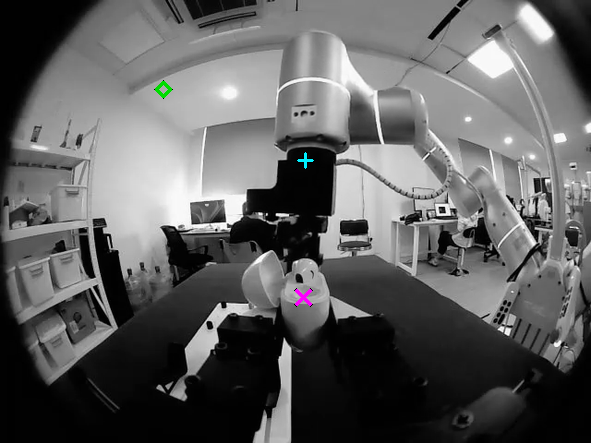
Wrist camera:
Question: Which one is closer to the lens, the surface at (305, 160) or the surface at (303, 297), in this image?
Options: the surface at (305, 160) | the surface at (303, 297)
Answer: the surface at (303, 297)

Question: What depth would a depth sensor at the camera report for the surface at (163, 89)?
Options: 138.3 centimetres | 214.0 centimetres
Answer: 138.3 centimetres

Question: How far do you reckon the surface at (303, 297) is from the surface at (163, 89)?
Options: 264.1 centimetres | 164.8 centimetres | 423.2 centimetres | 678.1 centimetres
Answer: 264.1 centimetres

